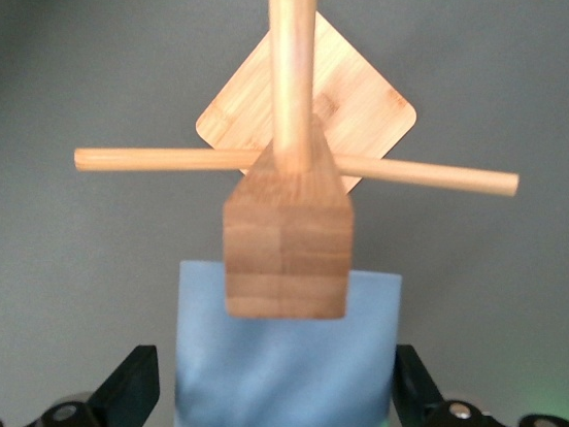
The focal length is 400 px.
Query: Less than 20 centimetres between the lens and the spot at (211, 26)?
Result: no
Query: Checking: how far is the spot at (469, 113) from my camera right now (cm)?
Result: Looking through the camera, the spot at (469, 113) is about 38.9 centimetres away.
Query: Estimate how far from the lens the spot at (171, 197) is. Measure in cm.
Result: The camera sees the spot at (171, 197) at a depth of 43.1 centimetres.
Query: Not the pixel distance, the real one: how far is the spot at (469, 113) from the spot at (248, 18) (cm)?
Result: Measured point to point, the spot at (469, 113) and the spot at (248, 18) are 23.3 centimetres apart.
